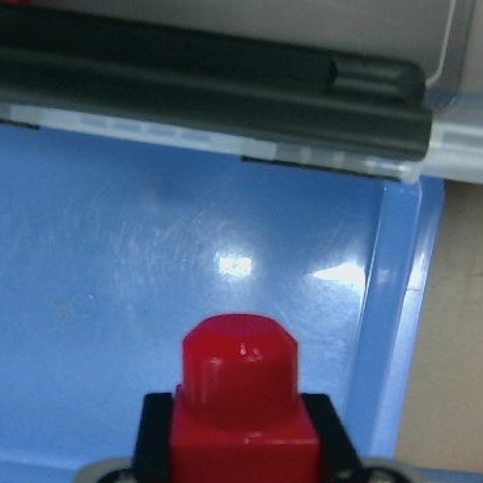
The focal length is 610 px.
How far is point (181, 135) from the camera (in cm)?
19.3
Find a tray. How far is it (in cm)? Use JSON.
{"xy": [101, 271], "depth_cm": 36.8}
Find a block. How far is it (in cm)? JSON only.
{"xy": [238, 409], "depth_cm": 13.0}
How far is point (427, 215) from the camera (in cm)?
34.4
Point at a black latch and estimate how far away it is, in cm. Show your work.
Location: (127, 75)
Opposite edges: (135, 118), (149, 24)
Size in pixels = sqrt((149 - 135)^2 + (118 - 24)^2) = 95 px
Actual size ≈ 3.0 cm
Depth = focal length * actual size / size in pixels = 610 * 3.0 / 95 = 19.3 cm
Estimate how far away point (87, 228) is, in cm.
36.5
